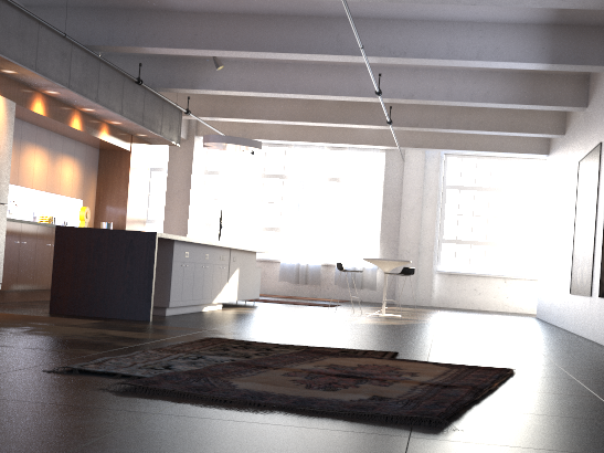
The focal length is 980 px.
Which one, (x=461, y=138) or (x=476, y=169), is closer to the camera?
(x=461, y=138)

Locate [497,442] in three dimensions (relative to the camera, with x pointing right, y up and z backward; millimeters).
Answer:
(821, -906, -4066)

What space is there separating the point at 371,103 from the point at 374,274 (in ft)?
20.6

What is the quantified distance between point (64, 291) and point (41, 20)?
3.12 m

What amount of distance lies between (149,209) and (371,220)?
5.67 m

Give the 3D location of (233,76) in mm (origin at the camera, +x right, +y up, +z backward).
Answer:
(-1109, 2419, -15920)

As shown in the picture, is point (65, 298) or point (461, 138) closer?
point (65, 298)

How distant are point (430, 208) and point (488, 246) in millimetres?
1719

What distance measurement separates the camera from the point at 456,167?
24.0 m

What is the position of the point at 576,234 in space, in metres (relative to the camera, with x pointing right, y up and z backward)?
(4.28, -0.13, -15.16)

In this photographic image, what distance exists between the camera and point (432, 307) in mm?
22796

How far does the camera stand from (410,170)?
2377 centimetres

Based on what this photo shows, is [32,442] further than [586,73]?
No

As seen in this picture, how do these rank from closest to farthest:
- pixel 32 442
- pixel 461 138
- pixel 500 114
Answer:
pixel 32 442, pixel 500 114, pixel 461 138

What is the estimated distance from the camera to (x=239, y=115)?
61.8 feet

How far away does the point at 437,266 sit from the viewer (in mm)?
23936

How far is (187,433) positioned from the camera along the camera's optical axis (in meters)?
3.77

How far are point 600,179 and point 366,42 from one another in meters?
3.70

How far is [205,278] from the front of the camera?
1329 cm

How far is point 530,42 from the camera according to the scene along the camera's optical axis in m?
12.4

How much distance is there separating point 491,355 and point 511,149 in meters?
12.5

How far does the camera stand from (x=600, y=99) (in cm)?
1377

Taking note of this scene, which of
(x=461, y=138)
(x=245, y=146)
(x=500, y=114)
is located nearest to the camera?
(x=245, y=146)
